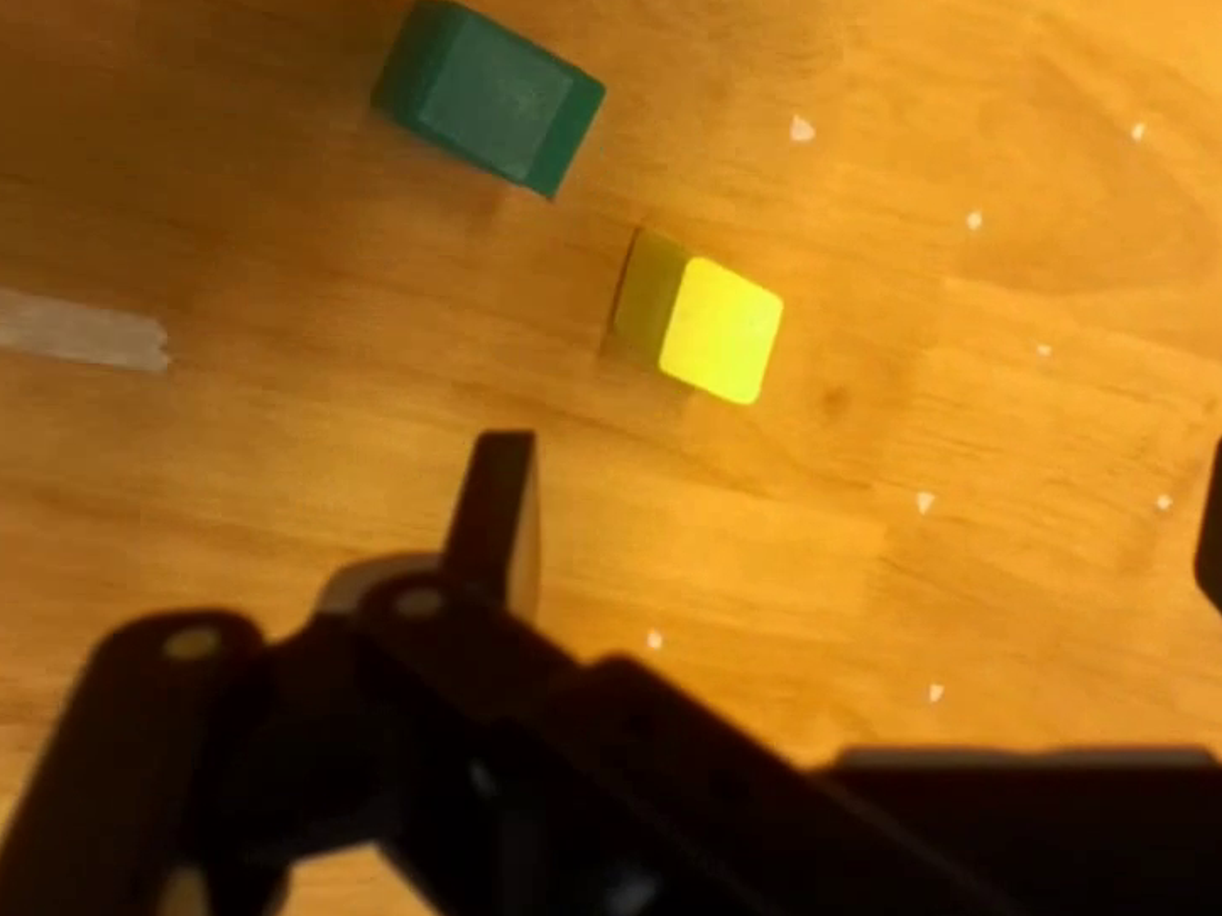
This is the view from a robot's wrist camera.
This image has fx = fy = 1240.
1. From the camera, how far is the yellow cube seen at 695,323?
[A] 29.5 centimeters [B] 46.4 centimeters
[A] 29.5 centimeters
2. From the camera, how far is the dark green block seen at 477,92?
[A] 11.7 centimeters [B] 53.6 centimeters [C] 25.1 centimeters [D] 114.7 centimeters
[C] 25.1 centimeters
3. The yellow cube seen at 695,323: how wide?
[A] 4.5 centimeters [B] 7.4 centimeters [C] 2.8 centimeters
[C] 2.8 centimeters
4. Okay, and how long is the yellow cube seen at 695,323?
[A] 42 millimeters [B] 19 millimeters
[A] 42 millimeters
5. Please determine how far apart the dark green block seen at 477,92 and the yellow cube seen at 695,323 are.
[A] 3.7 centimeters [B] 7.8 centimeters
[B] 7.8 centimeters
